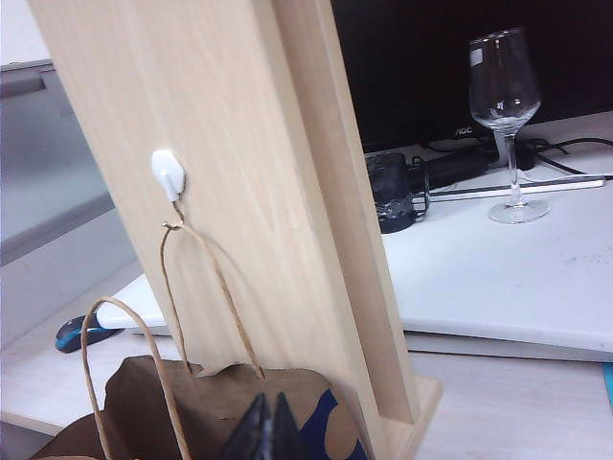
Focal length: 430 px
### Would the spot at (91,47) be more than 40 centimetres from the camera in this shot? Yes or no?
No.

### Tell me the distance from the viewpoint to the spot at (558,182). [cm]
58.8 centimetres from the camera.

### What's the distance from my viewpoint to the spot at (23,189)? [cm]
About 79.2 centimetres from the camera.

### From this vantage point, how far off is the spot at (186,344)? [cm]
Roughly 39.1 centimetres.

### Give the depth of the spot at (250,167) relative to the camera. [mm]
It's about 251 millimetres away.

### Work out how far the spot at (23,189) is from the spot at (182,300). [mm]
~613 millimetres

